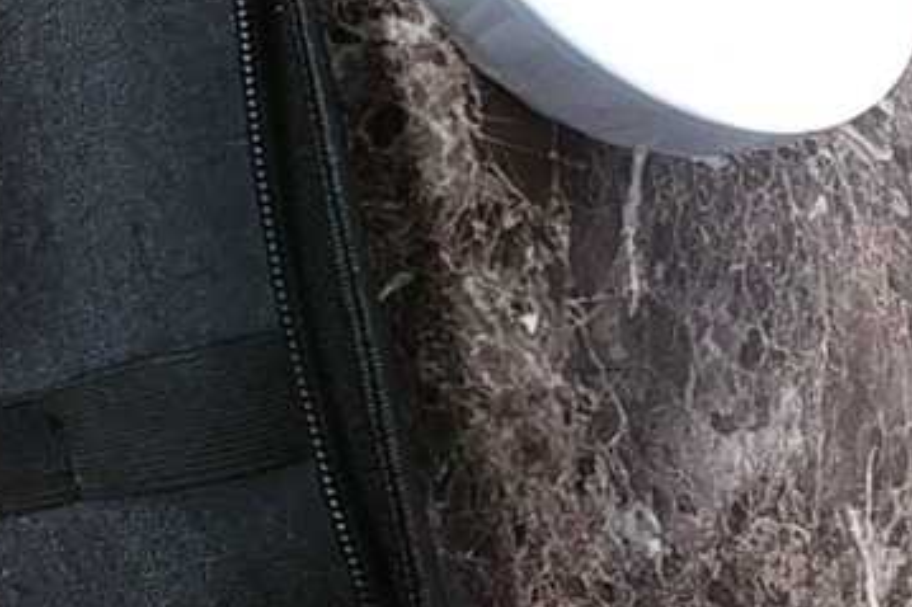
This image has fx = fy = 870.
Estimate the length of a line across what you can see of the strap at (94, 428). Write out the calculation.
Actual size ≈ 2.0 cm
Endpoints: (84, 377), (109, 497)
Size in the image = √((109 − 84)² + (497 − 377)²) = 123 px
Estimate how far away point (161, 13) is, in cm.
13.0
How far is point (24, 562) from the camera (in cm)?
13.2
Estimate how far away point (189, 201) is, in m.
0.13
